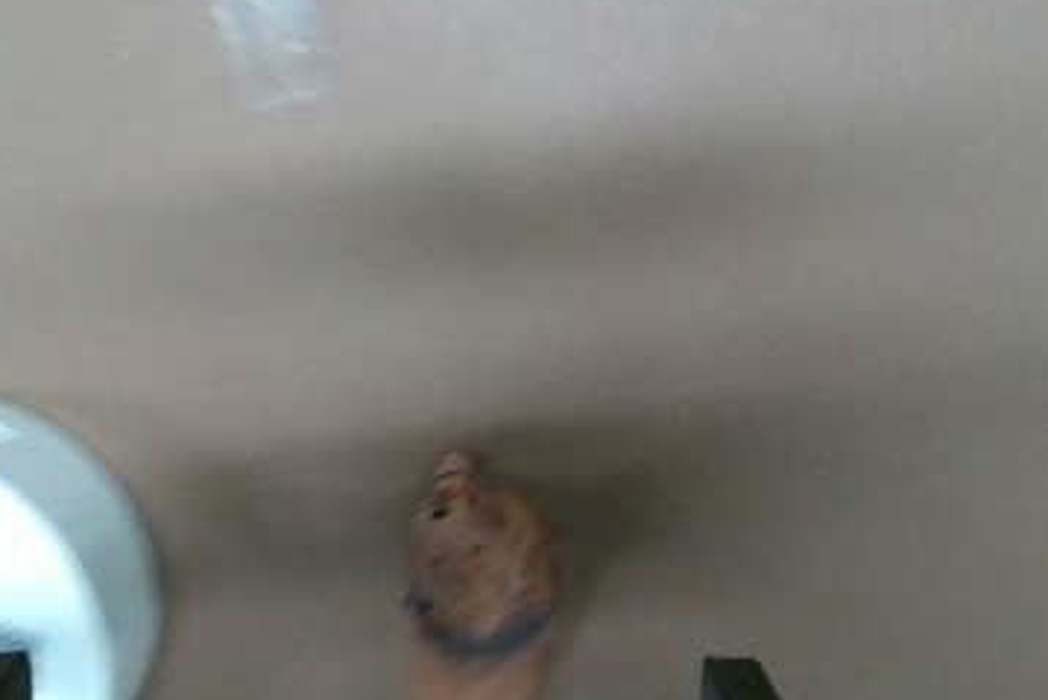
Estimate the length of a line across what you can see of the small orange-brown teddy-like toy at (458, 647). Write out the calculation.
Real size ≈ 2.8 cm
Edges: (411, 647), (545, 647)
Size in the image = 545 - 411 = 134 px
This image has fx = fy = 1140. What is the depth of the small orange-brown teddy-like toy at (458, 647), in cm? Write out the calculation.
Distance from the camera = focal length · real size / size in the image = 1140 · 2.8 / 134 = 23.8 cm
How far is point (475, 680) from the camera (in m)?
0.237
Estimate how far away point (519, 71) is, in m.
0.273
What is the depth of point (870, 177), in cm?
27.0
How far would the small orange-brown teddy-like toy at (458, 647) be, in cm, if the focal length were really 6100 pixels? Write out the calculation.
Distance from the camera = focal length · real size / size in the image = 6100 · 2.8 / 134 = 127.5 cm
